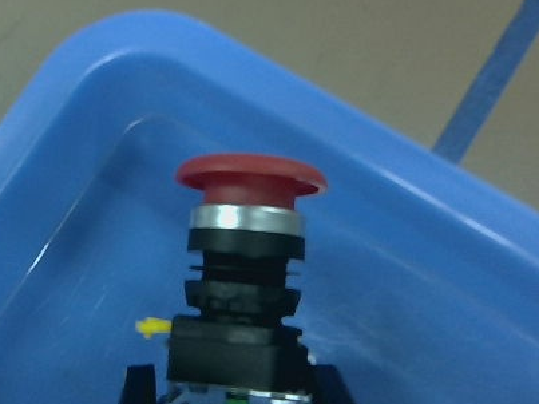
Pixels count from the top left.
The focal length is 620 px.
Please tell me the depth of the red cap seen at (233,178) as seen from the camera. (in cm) 14 centimetres or so.
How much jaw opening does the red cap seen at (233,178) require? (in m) 0.01 metres wide.
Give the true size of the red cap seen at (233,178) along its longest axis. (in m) 0.03 metres, roughly.
